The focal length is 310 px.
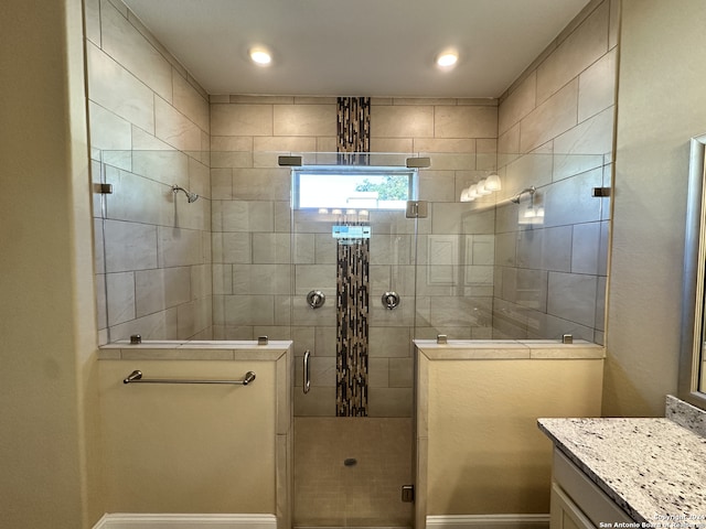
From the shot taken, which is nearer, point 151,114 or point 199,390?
point 199,390

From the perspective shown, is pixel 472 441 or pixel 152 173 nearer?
pixel 472 441

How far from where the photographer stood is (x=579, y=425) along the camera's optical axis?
114cm

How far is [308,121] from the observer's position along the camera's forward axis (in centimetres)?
268

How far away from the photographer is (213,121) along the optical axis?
8.80 ft

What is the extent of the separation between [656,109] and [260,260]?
221 cm

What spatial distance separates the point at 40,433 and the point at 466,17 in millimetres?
3013

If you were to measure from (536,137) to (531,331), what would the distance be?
1.33 meters

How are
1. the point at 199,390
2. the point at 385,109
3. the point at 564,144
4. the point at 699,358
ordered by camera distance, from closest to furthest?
the point at 699,358 < the point at 199,390 < the point at 564,144 < the point at 385,109

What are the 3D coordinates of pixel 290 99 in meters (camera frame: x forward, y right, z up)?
(2.66, -0.53, 1.41)

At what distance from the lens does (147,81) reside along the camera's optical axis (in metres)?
1.90

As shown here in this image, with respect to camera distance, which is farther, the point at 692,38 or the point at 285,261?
the point at 285,261

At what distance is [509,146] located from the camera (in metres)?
2.54

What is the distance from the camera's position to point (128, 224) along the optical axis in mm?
1719

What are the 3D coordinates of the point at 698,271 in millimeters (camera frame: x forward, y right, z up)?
(1168, 1299, -27)

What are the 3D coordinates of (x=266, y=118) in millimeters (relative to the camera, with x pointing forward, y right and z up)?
(2670, -744, 1255)

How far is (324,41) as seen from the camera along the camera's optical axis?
1.95 meters

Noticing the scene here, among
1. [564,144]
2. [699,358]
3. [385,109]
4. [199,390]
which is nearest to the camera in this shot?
[699,358]

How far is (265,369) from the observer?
1.55 metres

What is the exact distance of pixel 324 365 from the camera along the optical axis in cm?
247

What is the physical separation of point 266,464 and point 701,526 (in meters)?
1.58

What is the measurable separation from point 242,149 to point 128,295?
5.02ft

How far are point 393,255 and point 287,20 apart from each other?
5.15ft
